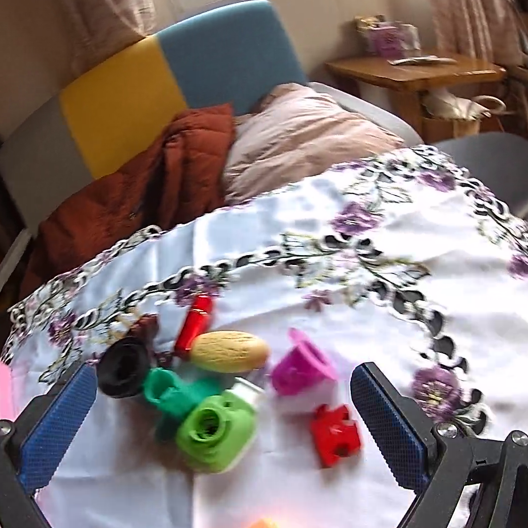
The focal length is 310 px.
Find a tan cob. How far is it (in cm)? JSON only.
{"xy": [230, 351], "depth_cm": 25.8}
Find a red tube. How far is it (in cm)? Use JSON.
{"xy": [195, 322], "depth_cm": 30.3}
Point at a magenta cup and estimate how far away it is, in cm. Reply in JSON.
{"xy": [299, 367], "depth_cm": 21.5}
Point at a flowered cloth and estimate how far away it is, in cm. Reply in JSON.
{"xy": [398, 322], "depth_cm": 23.6}
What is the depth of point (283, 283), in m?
0.320
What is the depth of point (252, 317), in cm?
30.4
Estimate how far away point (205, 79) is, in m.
0.767
